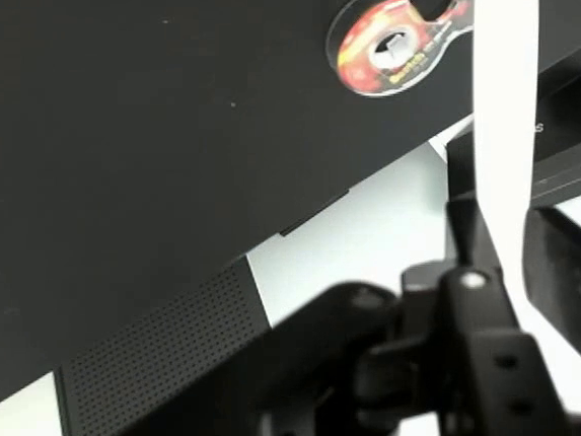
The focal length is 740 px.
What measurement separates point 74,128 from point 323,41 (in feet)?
0.45

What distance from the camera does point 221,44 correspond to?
380mm

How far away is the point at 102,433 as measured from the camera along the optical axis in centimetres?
104.6

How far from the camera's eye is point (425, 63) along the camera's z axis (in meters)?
0.41

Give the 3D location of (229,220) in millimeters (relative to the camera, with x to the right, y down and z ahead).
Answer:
(-39, 1, 498)

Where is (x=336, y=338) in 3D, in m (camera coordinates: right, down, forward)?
(0.007, 0.018, 0.112)

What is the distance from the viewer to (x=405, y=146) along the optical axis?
49.6 cm

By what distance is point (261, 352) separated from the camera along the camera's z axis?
110 mm

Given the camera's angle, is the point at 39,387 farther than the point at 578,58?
Yes

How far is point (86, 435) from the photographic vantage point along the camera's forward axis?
3.465 feet

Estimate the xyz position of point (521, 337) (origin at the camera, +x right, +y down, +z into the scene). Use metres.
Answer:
(0.032, 0.017, 0.102)

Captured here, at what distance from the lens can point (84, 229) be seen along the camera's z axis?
46.0cm

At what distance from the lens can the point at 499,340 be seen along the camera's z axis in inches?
4.01

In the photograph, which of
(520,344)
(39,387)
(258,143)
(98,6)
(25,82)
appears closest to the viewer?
(520,344)

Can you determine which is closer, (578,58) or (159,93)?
(159,93)

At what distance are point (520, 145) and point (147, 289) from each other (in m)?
0.41

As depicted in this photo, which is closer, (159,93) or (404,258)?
(159,93)

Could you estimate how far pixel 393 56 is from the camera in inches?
15.68

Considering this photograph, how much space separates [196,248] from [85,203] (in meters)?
0.09

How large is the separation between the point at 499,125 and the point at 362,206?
2.795 ft

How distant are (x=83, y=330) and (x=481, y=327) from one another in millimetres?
473

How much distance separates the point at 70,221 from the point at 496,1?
34.9 centimetres

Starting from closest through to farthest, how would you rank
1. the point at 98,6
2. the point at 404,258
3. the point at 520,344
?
the point at 520,344 → the point at 98,6 → the point at 404,258
